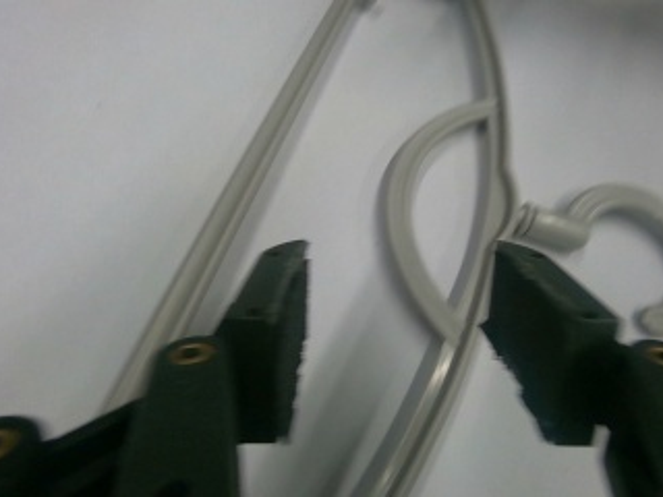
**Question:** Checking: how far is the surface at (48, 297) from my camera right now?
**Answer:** 15.1 cm

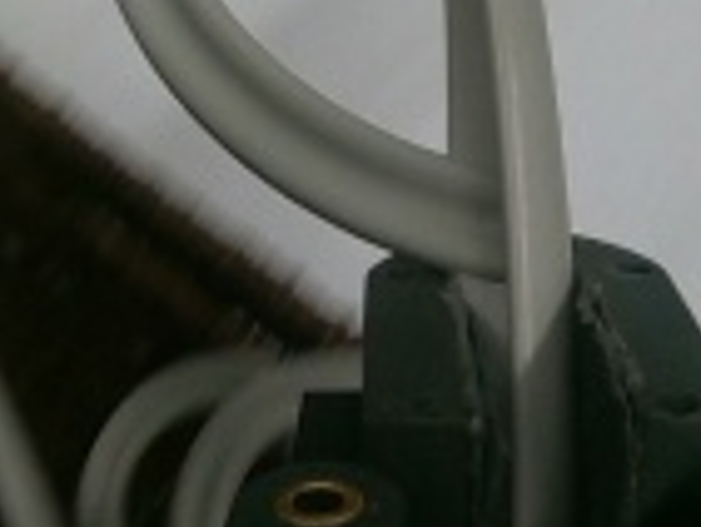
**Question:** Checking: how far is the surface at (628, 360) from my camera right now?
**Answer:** 8.3 cm

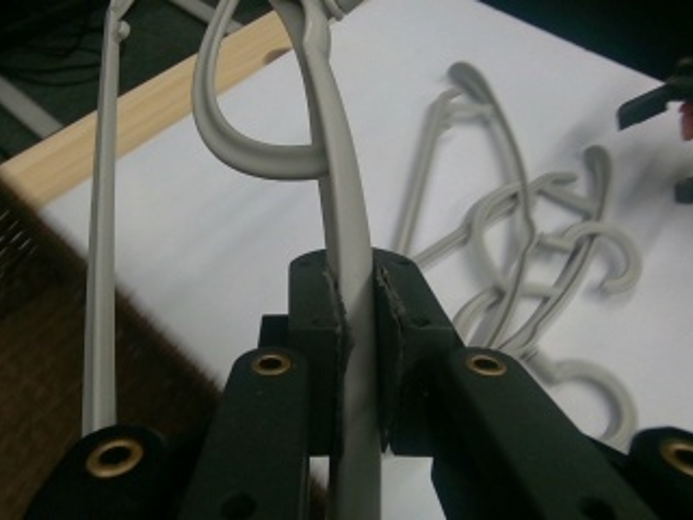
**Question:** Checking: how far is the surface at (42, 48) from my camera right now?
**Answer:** 161.0 cm

